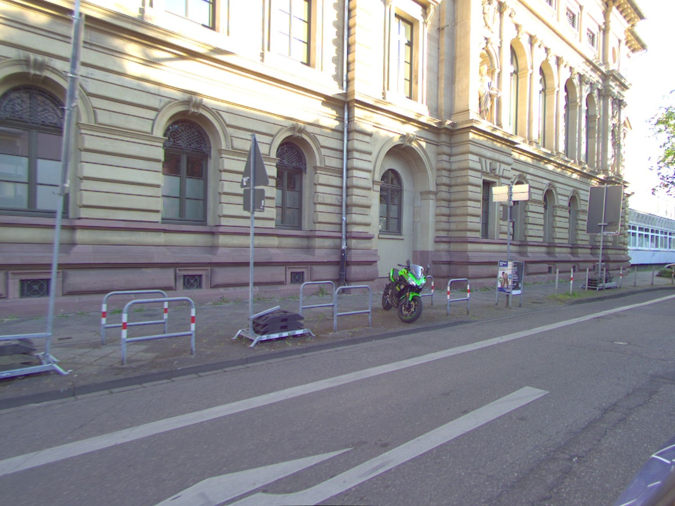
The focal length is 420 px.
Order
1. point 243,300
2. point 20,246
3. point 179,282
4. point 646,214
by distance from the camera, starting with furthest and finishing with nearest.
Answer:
point 646,214
point 243,300
point 179,282
point 20,246

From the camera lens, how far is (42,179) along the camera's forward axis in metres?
8.22

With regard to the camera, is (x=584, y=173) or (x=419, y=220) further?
(x=584, y=173)

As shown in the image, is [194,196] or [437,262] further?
[437,262]

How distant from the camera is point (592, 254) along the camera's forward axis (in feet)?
77.0

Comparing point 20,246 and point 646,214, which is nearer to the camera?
point 20,246

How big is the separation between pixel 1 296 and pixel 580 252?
24677 mm

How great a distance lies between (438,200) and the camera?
15.4 m

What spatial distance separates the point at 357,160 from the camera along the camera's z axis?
41.1 ft

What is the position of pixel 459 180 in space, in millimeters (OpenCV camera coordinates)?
(4417, -2536, 15305)

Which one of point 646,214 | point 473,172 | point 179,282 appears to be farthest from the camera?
point 646,214

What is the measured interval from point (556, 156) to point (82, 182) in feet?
64.6

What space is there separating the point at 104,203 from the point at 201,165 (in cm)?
297

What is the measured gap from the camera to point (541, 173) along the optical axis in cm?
1943

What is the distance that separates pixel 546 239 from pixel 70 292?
2047 cm

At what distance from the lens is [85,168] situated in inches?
320

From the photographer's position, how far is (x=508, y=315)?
33.3 ft

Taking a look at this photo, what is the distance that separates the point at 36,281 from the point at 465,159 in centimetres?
1315

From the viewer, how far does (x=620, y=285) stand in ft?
60.2

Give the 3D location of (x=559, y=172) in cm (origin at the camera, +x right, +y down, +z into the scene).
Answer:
(1090, -382, 2078)

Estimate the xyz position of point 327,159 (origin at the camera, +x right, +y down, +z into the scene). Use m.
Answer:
(-0.29, -2.66, 12.28)

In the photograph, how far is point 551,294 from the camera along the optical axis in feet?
46.1

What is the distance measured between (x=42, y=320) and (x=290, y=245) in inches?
244
